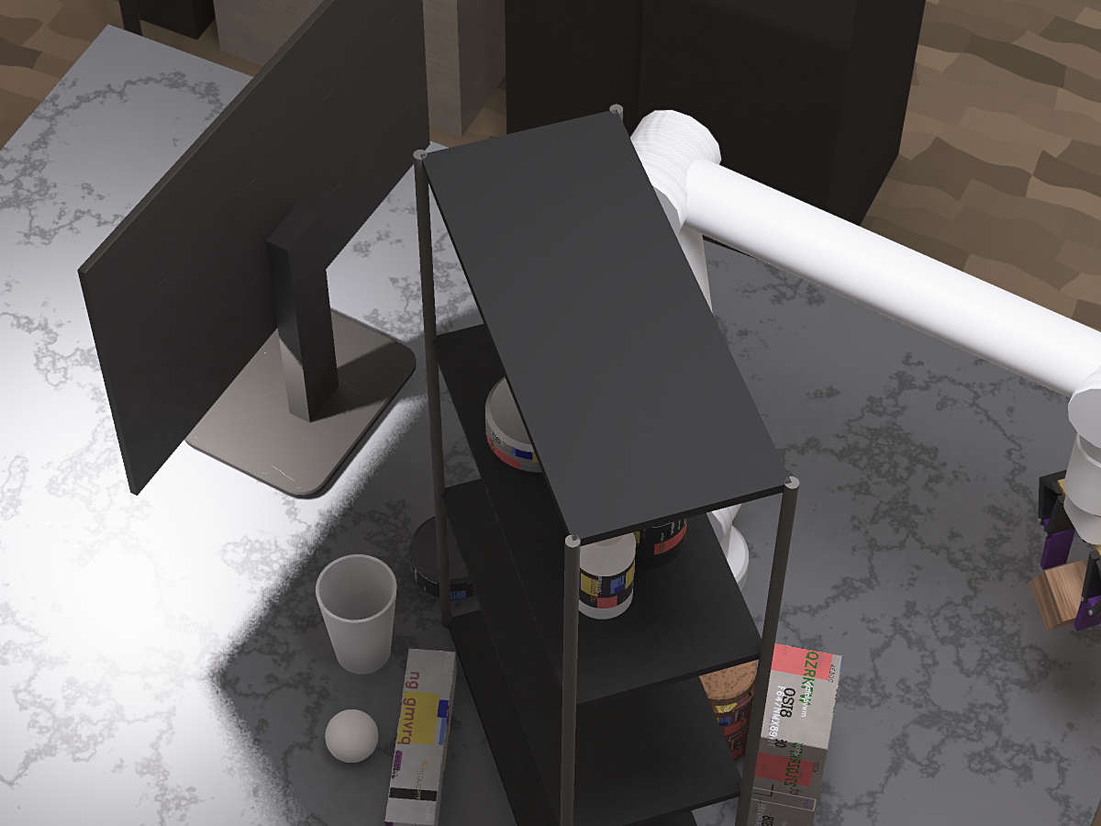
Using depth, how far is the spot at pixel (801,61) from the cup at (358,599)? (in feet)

It comes to 4.5 ft.

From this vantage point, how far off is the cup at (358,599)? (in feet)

About 7.4 ft from the camera.

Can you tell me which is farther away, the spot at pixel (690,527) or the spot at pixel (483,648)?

It's the spot at pixel (483,648).

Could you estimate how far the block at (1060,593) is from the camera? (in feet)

Around 6.8 ft.

